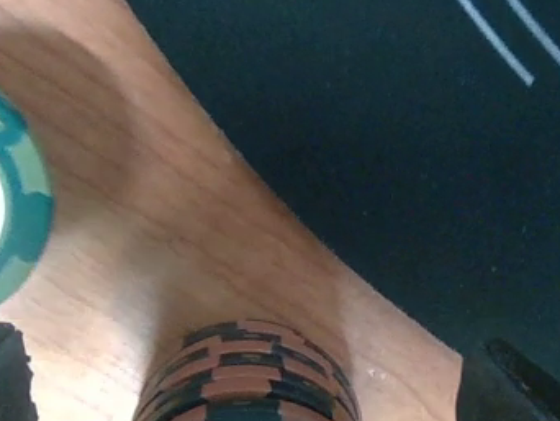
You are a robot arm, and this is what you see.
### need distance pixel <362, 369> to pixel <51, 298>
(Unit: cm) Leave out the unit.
6.1

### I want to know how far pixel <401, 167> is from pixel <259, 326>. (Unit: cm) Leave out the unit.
3.9

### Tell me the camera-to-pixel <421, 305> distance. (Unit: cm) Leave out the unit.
12.5

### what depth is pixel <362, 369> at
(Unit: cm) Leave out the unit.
13.0

